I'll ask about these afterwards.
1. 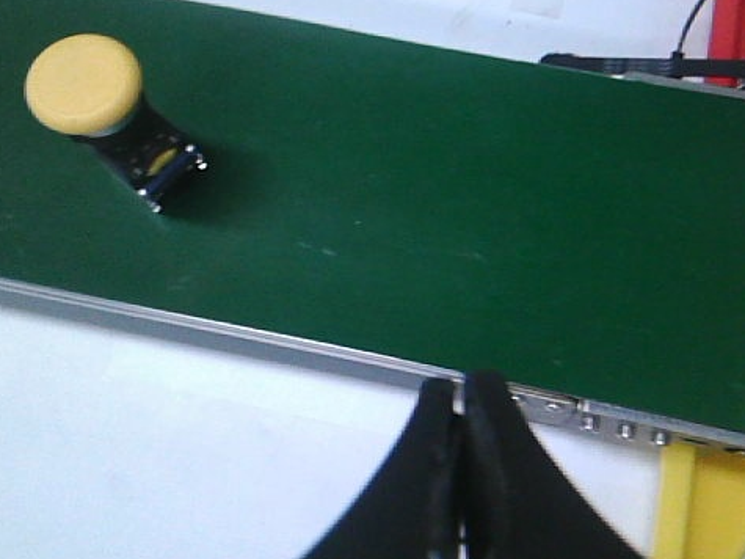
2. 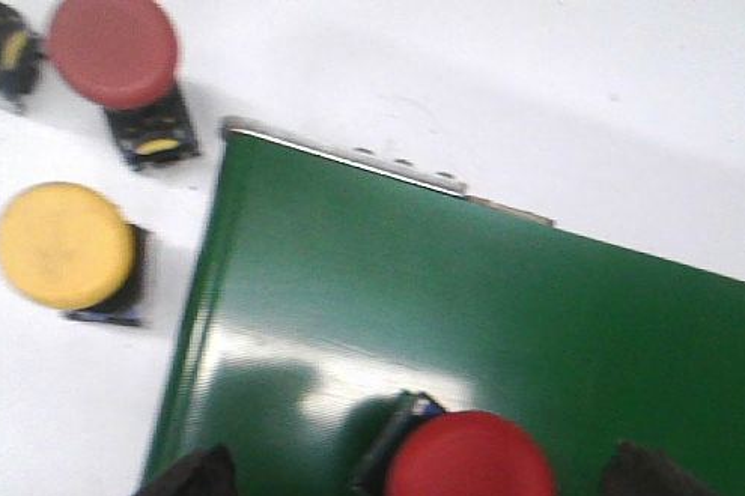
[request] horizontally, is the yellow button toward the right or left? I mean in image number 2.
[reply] Left
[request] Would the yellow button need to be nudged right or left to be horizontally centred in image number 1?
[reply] Right
